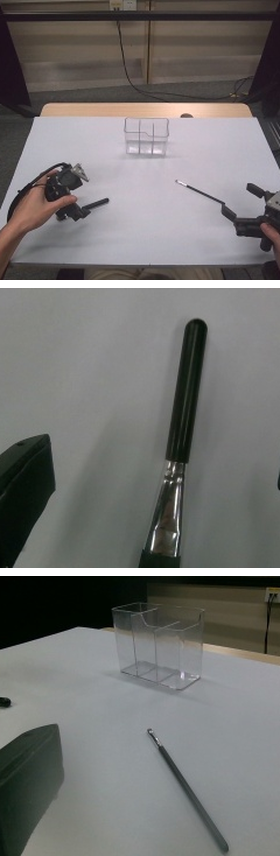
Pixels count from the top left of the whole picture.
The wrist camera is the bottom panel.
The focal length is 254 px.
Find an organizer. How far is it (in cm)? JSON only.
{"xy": [160, 646], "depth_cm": 34.1}
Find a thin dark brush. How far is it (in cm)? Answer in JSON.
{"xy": [186, 788], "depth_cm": 20.8}
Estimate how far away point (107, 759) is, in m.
0.245
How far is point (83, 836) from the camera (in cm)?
17.9
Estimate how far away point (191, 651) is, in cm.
34.5
